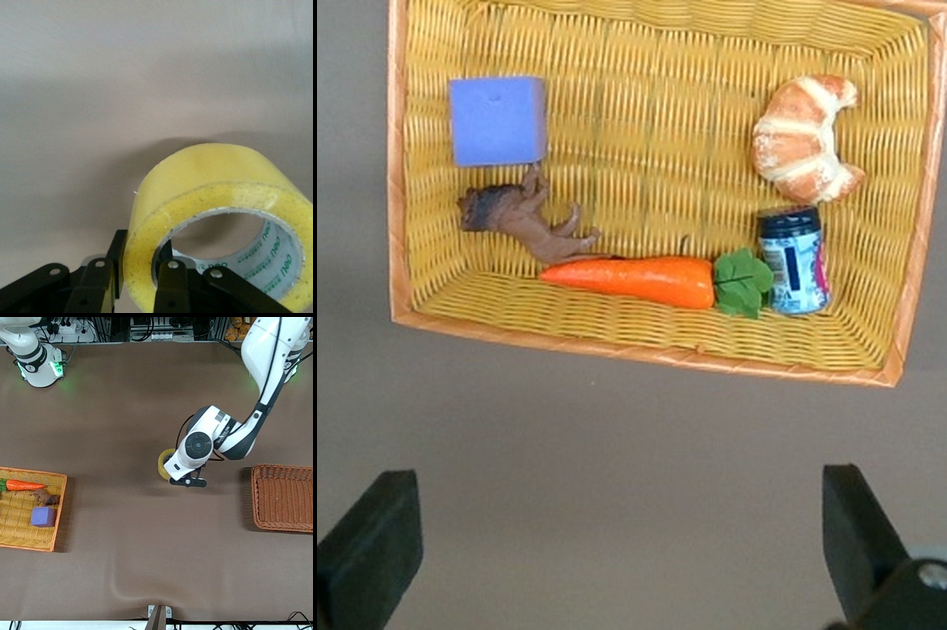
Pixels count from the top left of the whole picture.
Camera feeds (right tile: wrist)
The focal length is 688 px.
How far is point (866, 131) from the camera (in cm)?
53.9
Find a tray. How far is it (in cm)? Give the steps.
Pixel: (914, 188)
Opposite edges: (389, 133), (933, 194)
Span in pixels = sqrt((933 - 389)**2 + (194 - 133)**2) = 547 px
Physical span ~ 39.8 cm
Distance from the camera = focal length * physical span / span in pixels = 688 * 39.8 / 547 = 50.1 cm
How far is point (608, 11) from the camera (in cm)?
51.9
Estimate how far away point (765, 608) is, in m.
0.621
